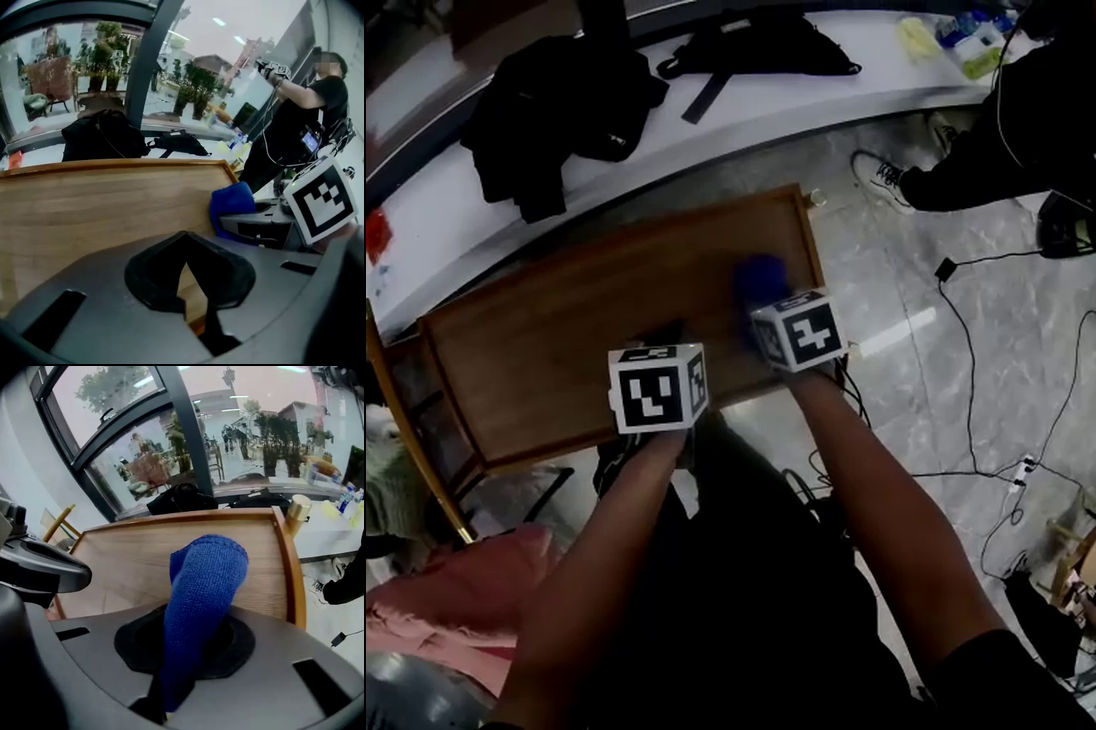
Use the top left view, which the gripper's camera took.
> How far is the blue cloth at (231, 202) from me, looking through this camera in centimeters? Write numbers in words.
Seventeen centimetres
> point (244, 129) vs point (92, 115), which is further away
Point (244, 129)
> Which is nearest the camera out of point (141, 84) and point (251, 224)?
Point (251, 224)
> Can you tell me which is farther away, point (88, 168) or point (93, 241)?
Point (88, 168)
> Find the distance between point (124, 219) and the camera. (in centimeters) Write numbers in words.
Fourteen centimetres
